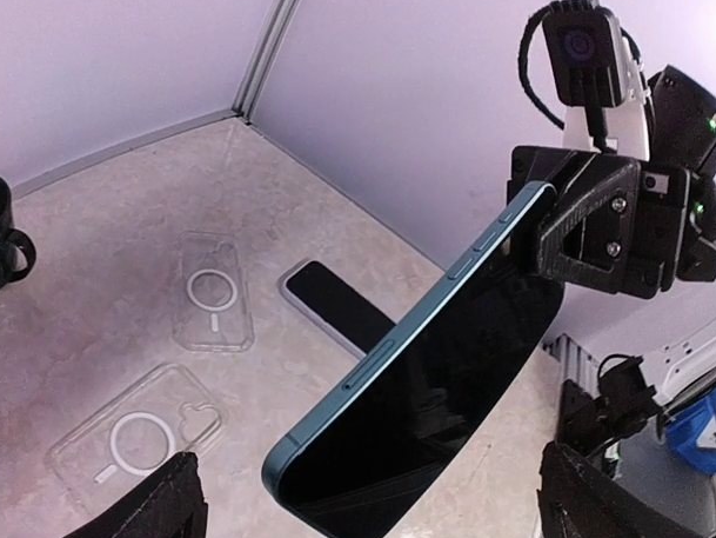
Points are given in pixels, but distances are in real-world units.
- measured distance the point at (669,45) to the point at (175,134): 74.0 centimeters.
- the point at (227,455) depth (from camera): 31.5 centimeters.
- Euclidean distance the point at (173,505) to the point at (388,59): 66.1 centimeters.
